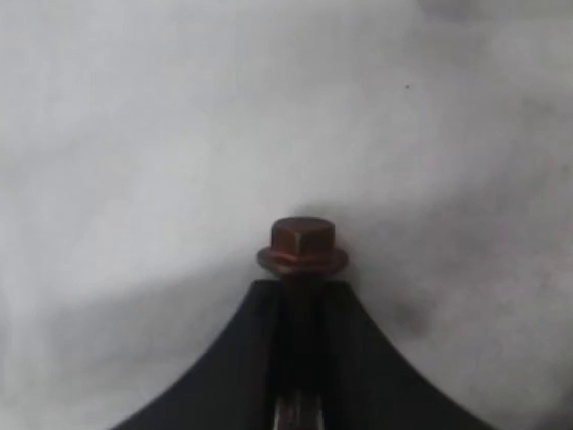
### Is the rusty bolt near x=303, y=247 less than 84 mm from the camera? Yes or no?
no

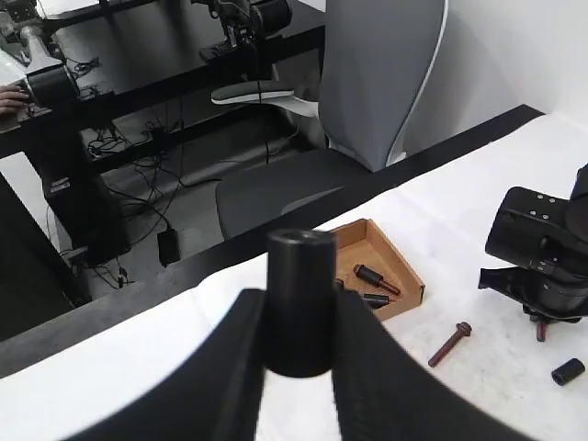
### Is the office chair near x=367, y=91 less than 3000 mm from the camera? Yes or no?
yes

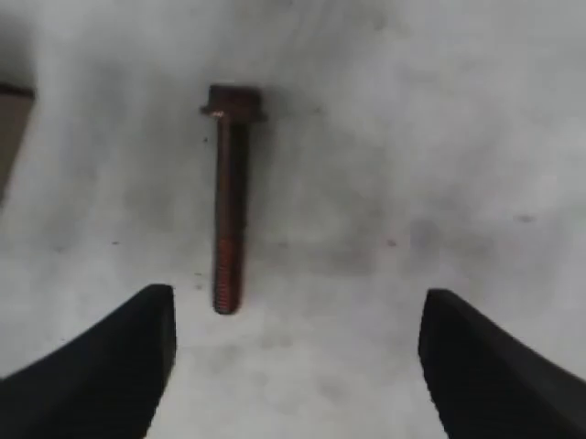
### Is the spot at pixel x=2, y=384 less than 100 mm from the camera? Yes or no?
yes

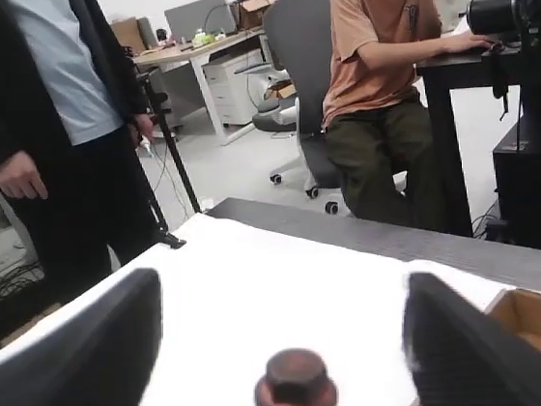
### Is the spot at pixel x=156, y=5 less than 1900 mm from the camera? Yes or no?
no

